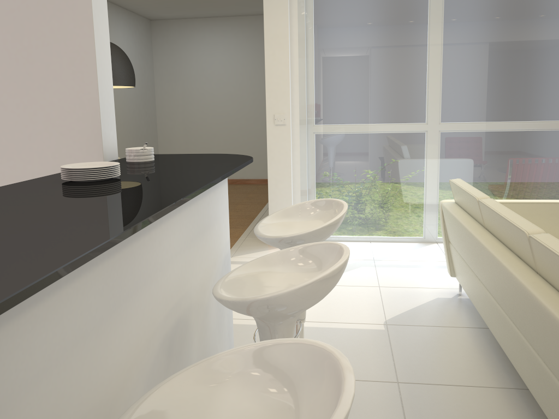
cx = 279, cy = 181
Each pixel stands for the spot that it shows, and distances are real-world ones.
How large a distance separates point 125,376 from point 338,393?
0.70 meters

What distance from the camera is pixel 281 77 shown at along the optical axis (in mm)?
4976

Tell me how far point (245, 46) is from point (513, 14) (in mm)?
5349

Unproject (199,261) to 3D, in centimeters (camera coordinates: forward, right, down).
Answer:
(190, -32, 32)

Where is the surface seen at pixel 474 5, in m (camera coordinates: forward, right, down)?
(4.78, 1.92, -1.74)

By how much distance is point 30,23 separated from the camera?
7.76 ft

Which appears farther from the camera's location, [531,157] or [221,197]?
[531,157]

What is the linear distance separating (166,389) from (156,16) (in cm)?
896

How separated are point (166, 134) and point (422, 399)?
8010 millimetres

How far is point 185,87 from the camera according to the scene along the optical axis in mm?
9394

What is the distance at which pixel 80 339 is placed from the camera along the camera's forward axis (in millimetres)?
1046

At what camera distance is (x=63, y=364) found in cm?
98

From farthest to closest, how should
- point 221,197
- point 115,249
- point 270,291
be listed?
point 221,197 > point 270,291 > point 115,249

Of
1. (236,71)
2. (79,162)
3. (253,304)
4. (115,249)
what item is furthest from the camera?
(236,71)

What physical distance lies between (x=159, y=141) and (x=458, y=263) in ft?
24.2

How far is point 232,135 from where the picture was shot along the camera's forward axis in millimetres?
9414

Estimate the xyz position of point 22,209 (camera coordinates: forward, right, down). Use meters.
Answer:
(1.27, -0.68, 0.08)

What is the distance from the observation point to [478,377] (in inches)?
103

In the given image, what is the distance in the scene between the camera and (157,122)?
9577mm

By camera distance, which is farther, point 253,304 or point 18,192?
point 18,192

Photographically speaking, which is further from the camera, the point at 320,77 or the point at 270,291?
the point at 320,77

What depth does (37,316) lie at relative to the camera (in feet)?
2.95

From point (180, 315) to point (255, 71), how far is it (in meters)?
7.91
